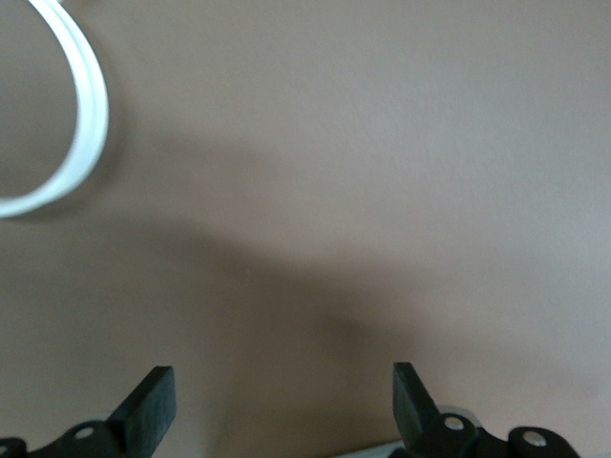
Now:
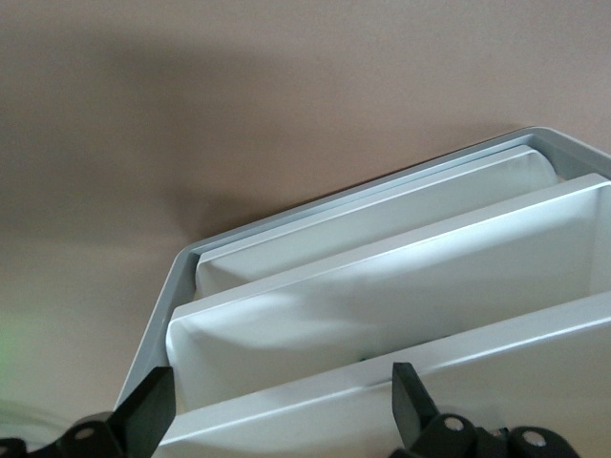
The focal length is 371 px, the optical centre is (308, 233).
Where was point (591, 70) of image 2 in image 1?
[507, 397]
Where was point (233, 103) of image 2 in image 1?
[276, 392]
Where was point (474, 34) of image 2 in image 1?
[439, 372]
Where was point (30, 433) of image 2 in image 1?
out of view
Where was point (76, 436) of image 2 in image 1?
on the gripper
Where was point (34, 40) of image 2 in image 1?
[153, 343]
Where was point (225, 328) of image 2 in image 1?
out of view
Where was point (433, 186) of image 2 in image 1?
out of view
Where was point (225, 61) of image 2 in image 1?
[279, 369]
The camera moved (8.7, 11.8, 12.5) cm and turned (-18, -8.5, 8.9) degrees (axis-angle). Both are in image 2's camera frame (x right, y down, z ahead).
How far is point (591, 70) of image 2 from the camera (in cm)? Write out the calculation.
Same point in image 1: (507, 397)
Lens distortion: small
With the camera's turn undone = (507, 397) rotated by (18, 8.5, -8.9) degrees = (581, 244)
Shift in y = 244 - 70 = 174 px
Pixels from centre = 244 - 233 = 11 px
Depth = (focal length * move down - pixels from centre * move ahead) / shift = (371 * 11.8 - 11 * 12.5) / 174 = (4377.8 - 137.5) / 174 = 4240.3 / 174 = 24.4 cm
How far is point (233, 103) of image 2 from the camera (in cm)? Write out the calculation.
Same point in image 1: (276, 392)
Lens distortion: small
With the camera's turn undone = (276, 392) rotated by (18, 8.5, -8.9) degrees = (346, 266)
Shift in y = 266 - 103 = 163 px
Pixels from centre = 266 - 233 = 33 px
Depth = (focal length * move down - pixels from centre * move ahead) / shift = (371 * 11.8 - 33 * 12.5) / 163 = (4377.8 - 412.5) / 163 = 3965.3 / 163 = 24.3 cm
